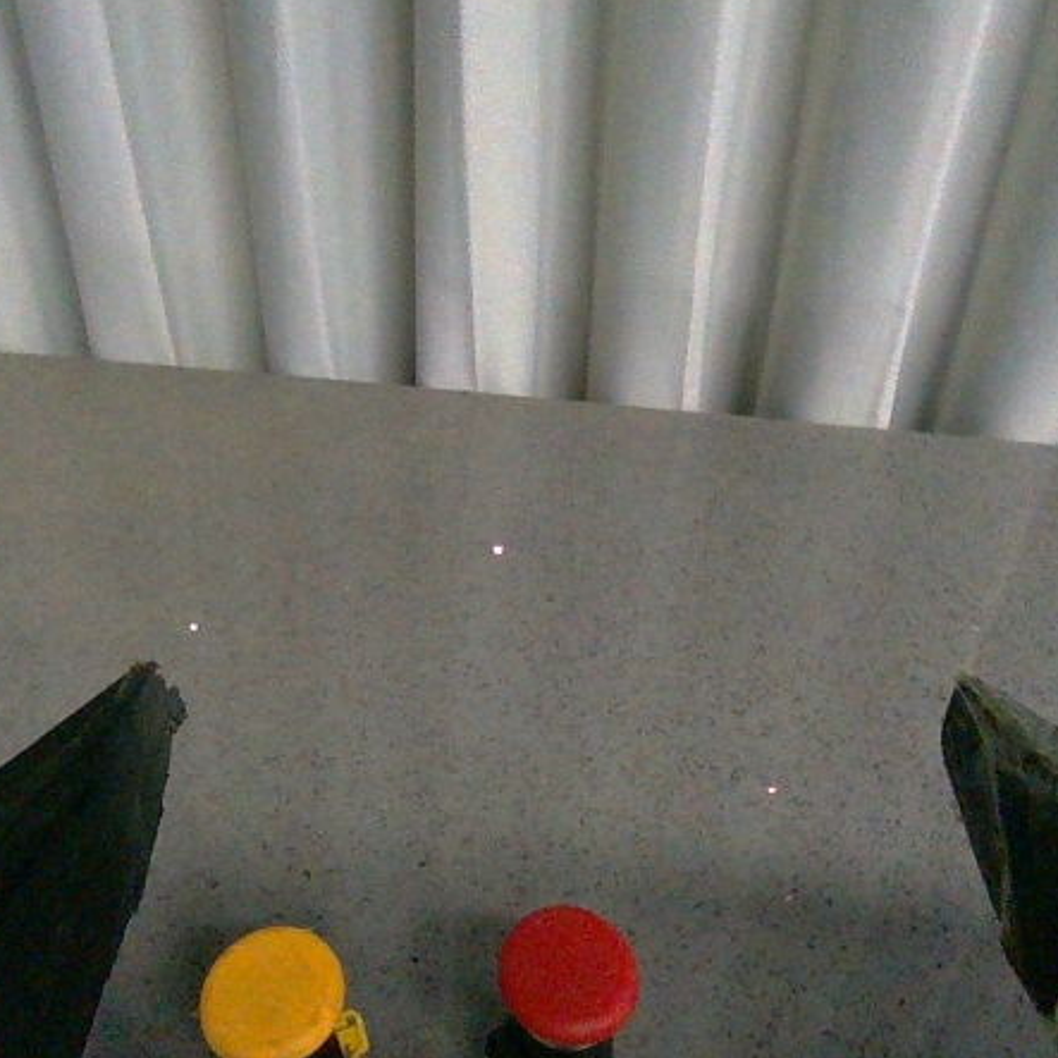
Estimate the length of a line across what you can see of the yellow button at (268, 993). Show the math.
Actual size ≈ 3.7 cm
Edge pixels: (201, 993), (345, 993)
Size in pixels = 345 − 201 = 144 px
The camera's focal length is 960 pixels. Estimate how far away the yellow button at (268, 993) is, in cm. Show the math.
Distance from the camera = focal length × actual size / size in pixels = 960 × 3.7 / 144 = 24.7 cm
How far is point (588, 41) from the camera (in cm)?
59.0
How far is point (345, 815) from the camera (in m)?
0.38
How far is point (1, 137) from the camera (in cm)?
66.8
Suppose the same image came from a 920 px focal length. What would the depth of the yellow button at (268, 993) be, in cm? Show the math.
Distance from the camera = focal length × actual size / size in pixels = 920 × 3.7 / 144 = 23.6 cm
